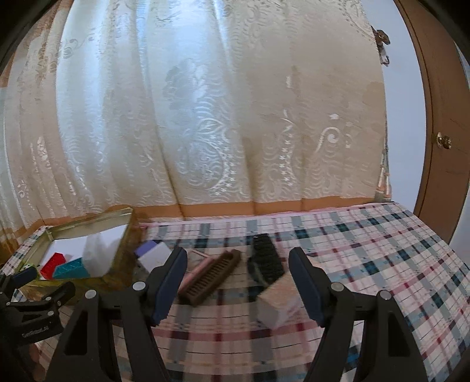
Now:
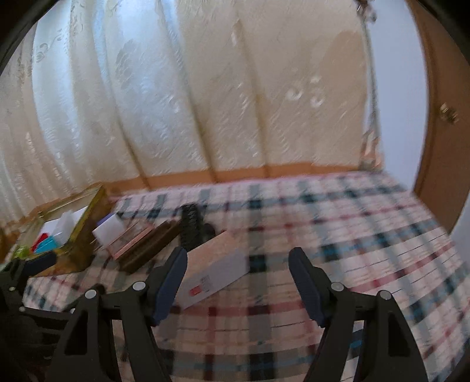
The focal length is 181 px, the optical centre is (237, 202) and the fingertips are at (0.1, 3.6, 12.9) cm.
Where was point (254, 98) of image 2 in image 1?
[300, 138]
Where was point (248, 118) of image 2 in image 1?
[293, 156]
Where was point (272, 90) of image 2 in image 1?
[317, 132]
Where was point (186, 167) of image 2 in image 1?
[230, 199]
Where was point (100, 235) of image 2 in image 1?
[146, 264]
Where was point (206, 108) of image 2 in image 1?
[256, 143]
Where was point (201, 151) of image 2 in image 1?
[247, 184]
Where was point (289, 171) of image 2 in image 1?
[320, 204]
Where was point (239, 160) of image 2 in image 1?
[281, 194]
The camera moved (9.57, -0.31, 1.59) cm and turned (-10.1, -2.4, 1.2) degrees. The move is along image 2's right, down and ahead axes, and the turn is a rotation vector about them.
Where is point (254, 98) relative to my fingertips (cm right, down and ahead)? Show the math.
Match in image 1: (300, 138)
Lens distortion: too large to triangulate
Depth ≈ 24.6 cm
Right of the camera ≈ 2.6 cm
Down from the camera ≈ -16.0 cm
Offset = (right, down, depth) - fingertips = (2.6, -16.0, 24.6) - (0.1, 3.6, 12.9) = (2.5, -19.6, 11.7) cm
Between the fingers? no
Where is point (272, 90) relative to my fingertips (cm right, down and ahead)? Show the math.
Match in image 1: (317, 132)
Lens distortion: too large to triangulate
Depth ≈ 23.2 cm
Right of the camera ≈ 5.4 cm
Down from the camera ≈ -17.0 cm
Offset = (right, down, depth) - fingertips = (5.4, -17.0, 23.2) - (0.1, 3.6, 12.9) = (5.3, -20.6, 10.3) cm
Between the fingers? no
